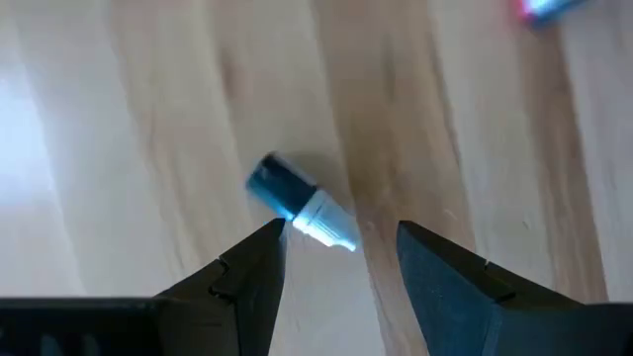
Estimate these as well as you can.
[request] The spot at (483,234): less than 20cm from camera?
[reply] Yes
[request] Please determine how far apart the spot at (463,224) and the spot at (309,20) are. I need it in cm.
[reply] Somewhere around 10.6cm.
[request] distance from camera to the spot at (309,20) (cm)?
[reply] About 13.3cm.
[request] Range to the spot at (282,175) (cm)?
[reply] Approximately 12.2cm.
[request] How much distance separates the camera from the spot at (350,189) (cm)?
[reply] 13.5cm, roughly.
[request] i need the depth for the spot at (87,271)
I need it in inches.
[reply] 6.1in from the camera.
